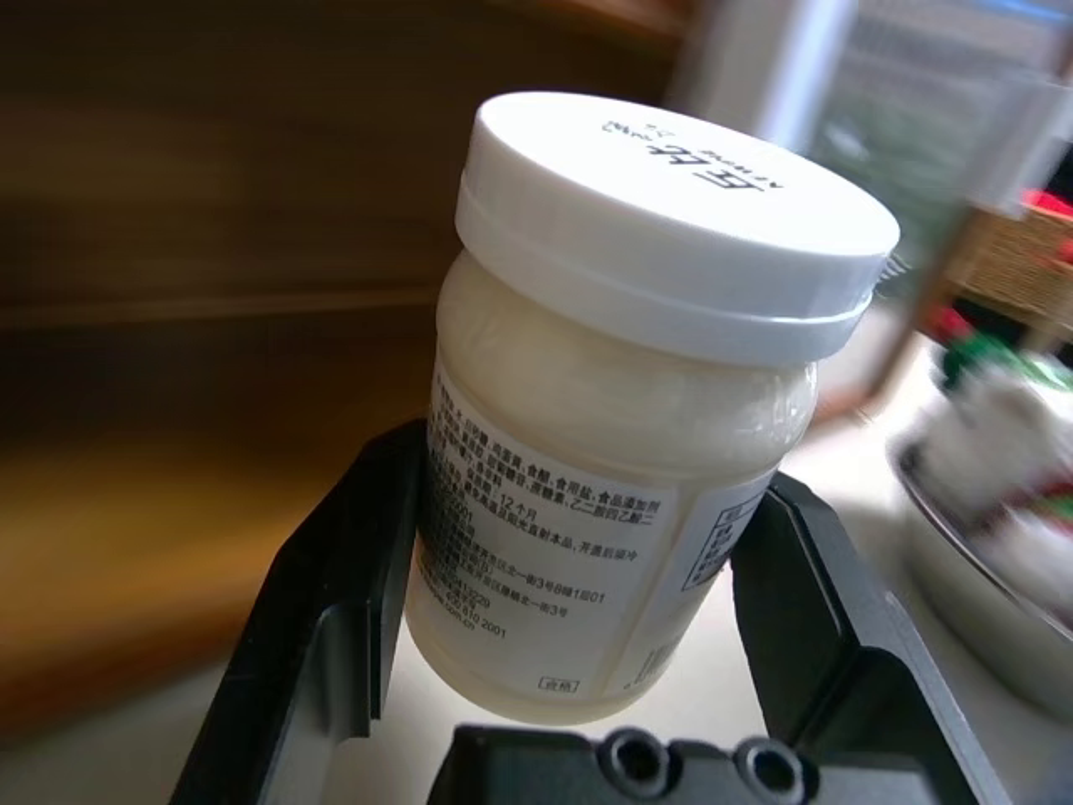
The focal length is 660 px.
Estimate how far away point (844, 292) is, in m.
0.067
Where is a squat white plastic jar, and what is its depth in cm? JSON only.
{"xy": [654, 284], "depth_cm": 6.2}
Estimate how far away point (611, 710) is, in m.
0.107
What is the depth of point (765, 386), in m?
0.073
